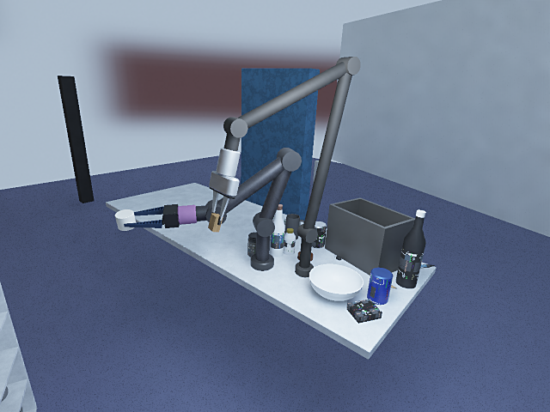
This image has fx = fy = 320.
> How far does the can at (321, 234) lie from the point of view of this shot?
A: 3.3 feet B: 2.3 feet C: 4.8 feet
C: 4.8 feet
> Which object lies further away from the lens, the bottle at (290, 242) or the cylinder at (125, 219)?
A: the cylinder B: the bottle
B: the bottle
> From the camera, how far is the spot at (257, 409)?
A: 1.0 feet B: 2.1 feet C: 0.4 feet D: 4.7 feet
D: 4.7 feet
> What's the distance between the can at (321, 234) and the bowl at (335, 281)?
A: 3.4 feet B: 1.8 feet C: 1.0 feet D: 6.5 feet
C: 1.0 feet
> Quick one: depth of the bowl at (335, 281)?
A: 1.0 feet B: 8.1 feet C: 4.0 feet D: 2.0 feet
C: 4.0 feet
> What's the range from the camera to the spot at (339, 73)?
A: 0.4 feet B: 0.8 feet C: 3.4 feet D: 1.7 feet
C: 3.4 feet
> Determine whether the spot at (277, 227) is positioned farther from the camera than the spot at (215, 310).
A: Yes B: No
B: No
